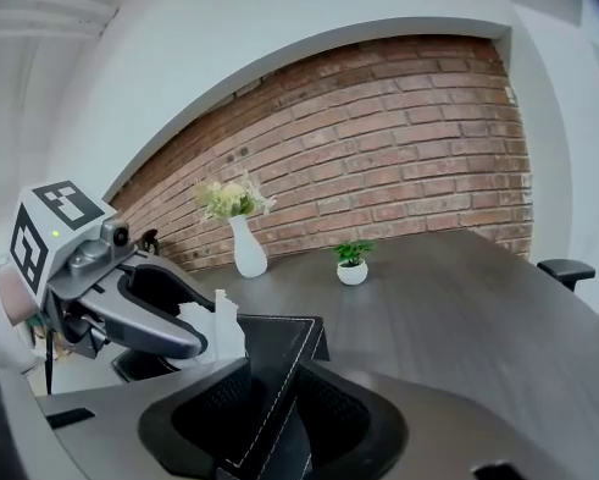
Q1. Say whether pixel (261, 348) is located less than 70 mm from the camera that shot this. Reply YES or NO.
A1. NO

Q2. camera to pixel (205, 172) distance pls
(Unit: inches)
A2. 29.9 in

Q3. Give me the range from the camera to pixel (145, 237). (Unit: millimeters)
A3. 718 mm

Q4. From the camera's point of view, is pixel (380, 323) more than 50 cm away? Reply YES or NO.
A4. NO

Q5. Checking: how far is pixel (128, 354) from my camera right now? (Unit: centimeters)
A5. 12.8 cm

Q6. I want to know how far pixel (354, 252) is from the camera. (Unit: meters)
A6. 0.361 m

